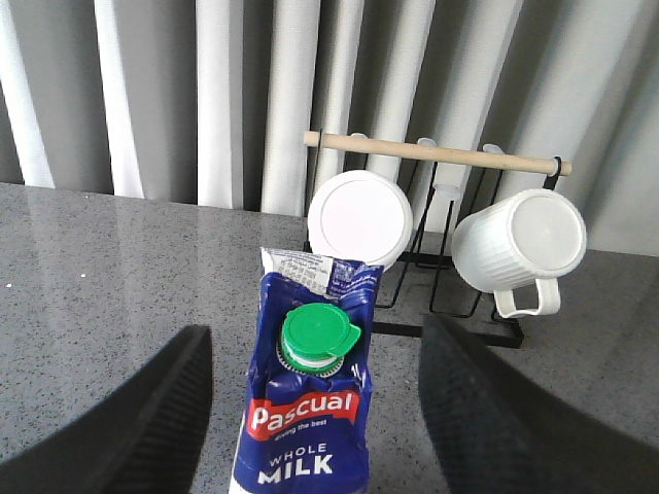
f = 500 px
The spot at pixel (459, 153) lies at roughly 46.1cm from the camera.
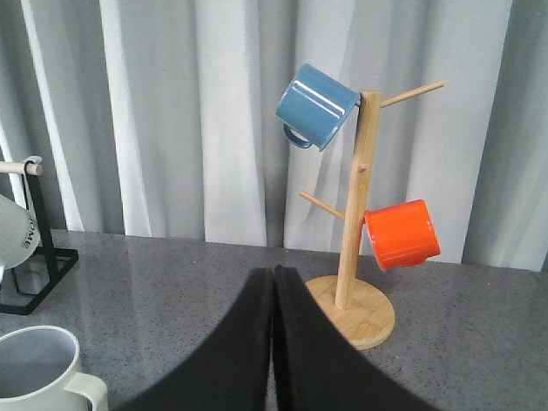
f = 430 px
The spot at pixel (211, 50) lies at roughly 57.7cm from the camera.
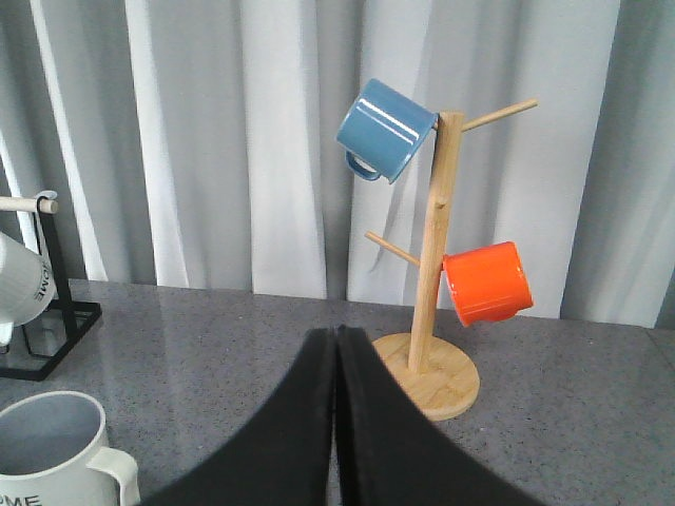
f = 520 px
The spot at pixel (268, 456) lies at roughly 6.7cm from the camera.
